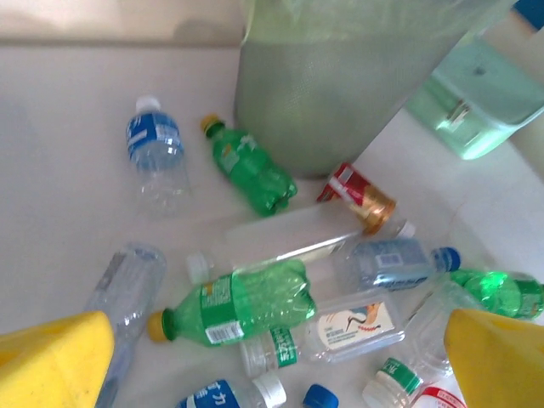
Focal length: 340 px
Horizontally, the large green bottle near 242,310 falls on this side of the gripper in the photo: left
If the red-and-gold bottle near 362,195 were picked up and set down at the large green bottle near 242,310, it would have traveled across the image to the left.
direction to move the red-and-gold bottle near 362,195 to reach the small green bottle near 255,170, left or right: left
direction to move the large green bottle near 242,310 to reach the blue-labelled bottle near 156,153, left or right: left
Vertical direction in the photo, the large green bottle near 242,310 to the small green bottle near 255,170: up.
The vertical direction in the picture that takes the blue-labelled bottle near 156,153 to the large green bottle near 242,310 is down.
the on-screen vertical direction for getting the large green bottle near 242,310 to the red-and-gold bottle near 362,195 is up
